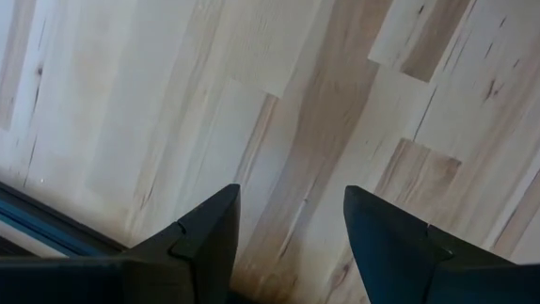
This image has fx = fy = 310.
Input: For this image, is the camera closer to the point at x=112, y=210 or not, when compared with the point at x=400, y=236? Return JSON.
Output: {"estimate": false}
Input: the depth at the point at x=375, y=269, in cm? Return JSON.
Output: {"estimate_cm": 8.1}
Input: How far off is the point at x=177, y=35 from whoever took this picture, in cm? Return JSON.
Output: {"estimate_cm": 23.2}
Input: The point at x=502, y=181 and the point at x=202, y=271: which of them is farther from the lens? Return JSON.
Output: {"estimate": "point at x=502, y=181"}
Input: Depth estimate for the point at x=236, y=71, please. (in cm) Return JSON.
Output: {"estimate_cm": 22.8}
